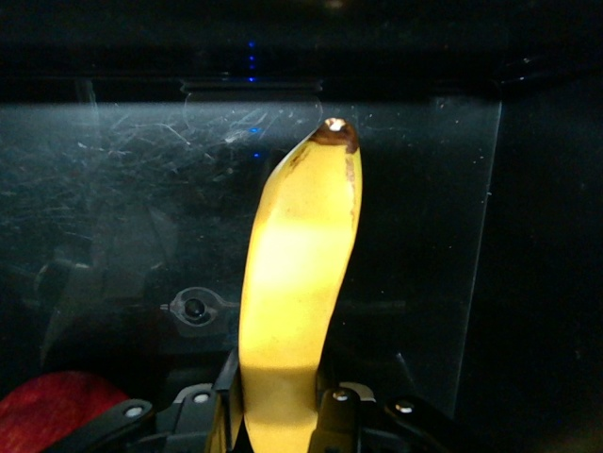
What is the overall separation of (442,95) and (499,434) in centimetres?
16.8

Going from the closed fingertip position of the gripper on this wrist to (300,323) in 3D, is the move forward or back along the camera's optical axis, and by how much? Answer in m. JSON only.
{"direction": "back", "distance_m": 0.030}

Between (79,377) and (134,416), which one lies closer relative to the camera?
(134,416)

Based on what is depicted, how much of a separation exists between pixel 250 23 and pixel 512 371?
18.7cm

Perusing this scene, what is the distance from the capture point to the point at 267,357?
137 mm

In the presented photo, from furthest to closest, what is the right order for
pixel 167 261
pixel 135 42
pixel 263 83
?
pixel 167 261 > pixel 263 83 > pixel 135 42

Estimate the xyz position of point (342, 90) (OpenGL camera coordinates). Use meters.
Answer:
(0.016, 0.060, -0.157)

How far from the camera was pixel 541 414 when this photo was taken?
157 mm

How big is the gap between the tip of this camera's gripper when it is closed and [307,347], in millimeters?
36

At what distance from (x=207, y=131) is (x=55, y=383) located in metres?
0.137

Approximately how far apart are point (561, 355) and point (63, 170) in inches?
8.71

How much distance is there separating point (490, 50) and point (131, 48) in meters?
0.136

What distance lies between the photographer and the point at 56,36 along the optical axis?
12.9 centimetres

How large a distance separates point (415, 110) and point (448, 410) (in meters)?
0.175

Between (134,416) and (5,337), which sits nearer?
(134,416)

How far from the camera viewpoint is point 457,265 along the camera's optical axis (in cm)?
19.0

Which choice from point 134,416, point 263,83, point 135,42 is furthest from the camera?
point 263,83

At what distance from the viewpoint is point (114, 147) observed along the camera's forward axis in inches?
6.08

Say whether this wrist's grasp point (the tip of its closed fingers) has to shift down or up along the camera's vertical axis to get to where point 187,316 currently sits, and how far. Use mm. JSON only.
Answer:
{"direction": "up", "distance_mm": 19}

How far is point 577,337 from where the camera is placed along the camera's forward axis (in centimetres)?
13.9

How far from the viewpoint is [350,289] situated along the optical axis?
0.188m

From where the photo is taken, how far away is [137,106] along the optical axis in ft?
0.493

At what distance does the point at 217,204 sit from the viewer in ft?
0.550

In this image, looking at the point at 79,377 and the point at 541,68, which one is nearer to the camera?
the point at 541,68

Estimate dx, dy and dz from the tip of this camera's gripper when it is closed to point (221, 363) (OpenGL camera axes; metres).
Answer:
(-0.034, -0.009, -0.030)

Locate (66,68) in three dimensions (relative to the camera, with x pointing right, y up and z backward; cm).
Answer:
(-9.3, 6.4, -14.2)

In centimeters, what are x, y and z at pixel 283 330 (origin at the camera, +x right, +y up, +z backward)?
(-0.8, -3.7, -13.4)
